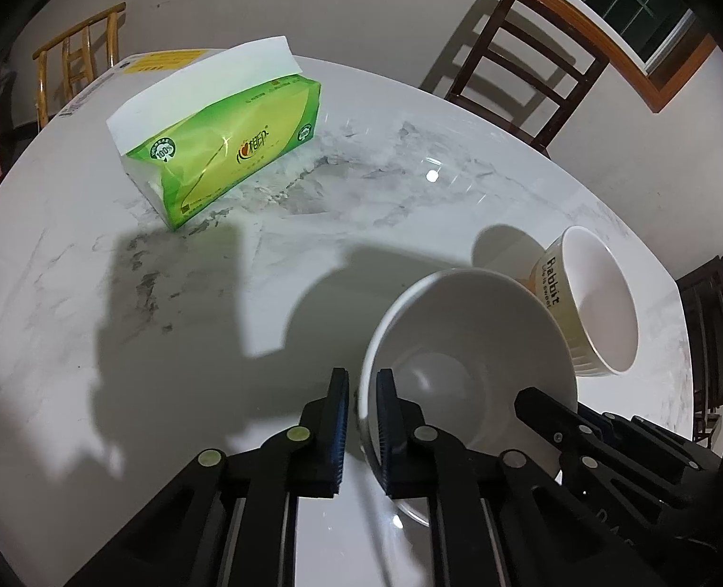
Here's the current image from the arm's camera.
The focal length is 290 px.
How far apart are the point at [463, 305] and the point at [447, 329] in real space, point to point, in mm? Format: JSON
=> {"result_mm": 18}
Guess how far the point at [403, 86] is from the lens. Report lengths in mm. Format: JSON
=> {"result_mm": 303}
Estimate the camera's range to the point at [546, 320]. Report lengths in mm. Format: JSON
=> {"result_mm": 126}
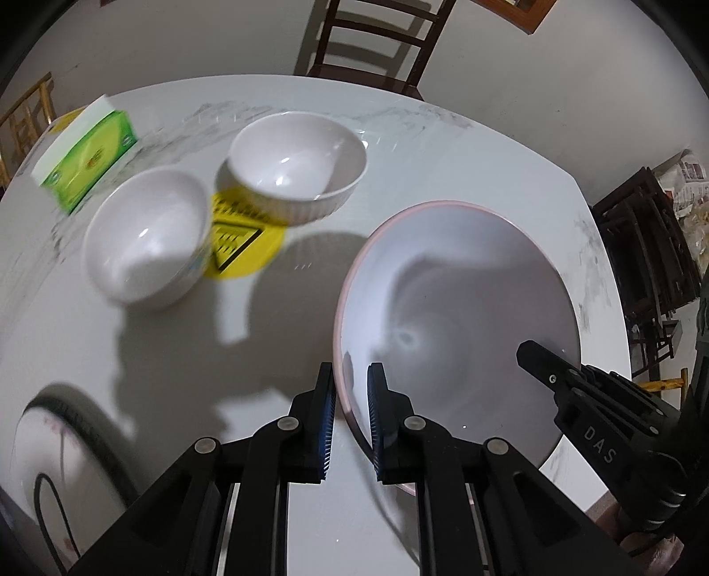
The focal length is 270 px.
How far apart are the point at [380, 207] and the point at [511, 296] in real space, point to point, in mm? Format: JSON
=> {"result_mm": 160}
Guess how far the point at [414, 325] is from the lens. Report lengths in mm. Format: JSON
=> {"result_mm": 180}
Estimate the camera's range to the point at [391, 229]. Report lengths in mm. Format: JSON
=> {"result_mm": 126}
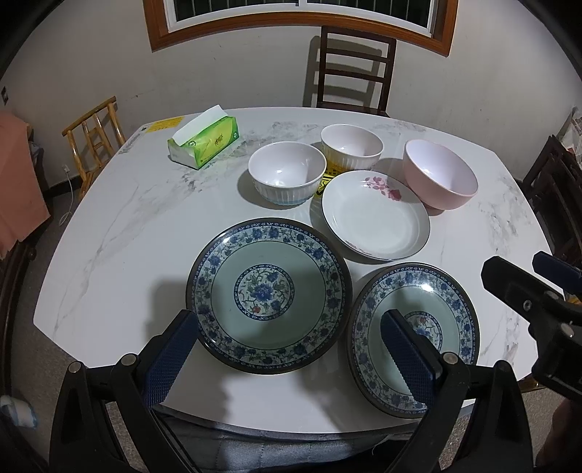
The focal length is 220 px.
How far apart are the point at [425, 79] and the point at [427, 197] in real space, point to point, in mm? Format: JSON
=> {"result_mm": 1103}
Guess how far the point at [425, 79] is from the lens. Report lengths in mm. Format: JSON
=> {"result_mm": 793}
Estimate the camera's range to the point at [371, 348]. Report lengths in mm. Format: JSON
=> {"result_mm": 225}
